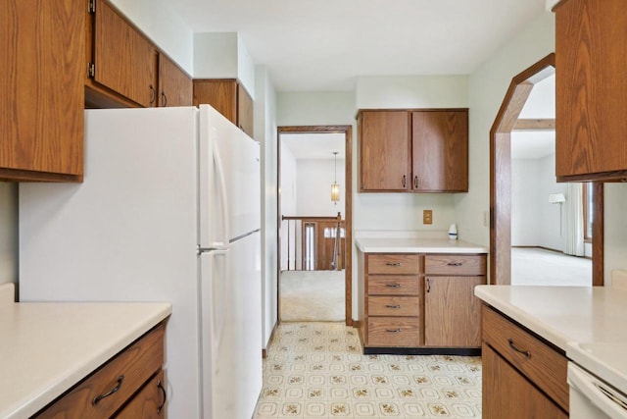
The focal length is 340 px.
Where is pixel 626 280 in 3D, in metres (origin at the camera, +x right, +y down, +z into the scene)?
(1.27, 0.29, 1.38)

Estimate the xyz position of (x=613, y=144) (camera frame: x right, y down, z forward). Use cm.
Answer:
(92, -20, 104)

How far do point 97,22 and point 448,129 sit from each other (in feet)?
8.83

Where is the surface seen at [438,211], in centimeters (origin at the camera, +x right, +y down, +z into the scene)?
(122, 2, 332)

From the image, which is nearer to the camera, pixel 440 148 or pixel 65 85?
pixel 65 85

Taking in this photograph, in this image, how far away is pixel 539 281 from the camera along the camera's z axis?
445cm

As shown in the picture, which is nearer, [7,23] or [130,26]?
[7,23]

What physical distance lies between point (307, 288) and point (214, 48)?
136 inches

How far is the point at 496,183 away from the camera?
258cm

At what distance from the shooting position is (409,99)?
3.08 m

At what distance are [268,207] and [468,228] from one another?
179cm

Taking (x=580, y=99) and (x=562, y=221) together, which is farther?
(x=562, y=221)

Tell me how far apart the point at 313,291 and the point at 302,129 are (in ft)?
7.66

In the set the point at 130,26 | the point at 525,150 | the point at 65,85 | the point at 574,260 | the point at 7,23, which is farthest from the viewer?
the point at 525,150

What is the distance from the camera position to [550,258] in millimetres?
6449

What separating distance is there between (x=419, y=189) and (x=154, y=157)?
238 centimetres

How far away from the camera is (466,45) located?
2.50 metres

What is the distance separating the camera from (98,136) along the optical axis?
1.24 m

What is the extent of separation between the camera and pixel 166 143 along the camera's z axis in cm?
124

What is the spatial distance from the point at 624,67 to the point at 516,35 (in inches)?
63.0

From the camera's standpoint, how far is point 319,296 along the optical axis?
4.48m

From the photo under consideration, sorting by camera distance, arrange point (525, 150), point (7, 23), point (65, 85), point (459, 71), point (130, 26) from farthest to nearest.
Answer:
1. point (525, 150)
2. point (459, 71)
3. point (130, 26)
4. point (65, 85)
5. point (7, 23)

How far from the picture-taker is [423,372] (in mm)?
2521
